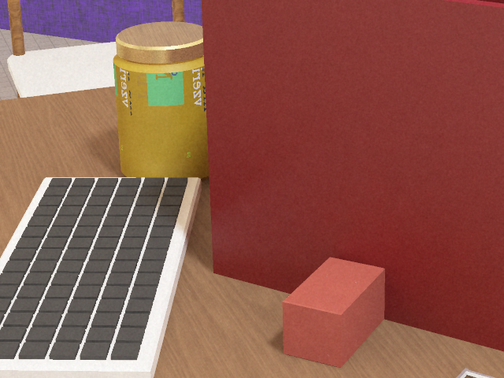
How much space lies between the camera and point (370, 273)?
827 millimetres

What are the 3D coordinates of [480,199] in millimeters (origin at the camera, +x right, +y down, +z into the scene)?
(138, 6, 779)

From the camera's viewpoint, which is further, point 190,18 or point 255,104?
point 190,18

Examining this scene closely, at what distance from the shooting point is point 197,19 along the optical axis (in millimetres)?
4412

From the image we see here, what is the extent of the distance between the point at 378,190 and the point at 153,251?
18.5cm

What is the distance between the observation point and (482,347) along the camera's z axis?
813 millimetres

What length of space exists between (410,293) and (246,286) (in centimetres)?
12.6

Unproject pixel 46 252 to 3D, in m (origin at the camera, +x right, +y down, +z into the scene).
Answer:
(-0.147, 0.045, 0.919)

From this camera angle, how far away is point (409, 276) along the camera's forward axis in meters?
0.827

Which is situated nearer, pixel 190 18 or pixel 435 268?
pixel 435 268

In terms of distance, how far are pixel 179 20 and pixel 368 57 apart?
227.3cm

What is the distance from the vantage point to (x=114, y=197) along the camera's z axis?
100.8 cm

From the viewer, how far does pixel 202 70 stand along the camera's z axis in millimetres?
1034

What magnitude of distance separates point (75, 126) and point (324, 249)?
0.423m

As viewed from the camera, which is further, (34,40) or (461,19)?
(34,40)

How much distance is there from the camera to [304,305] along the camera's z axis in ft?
2.594

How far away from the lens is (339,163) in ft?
2.712
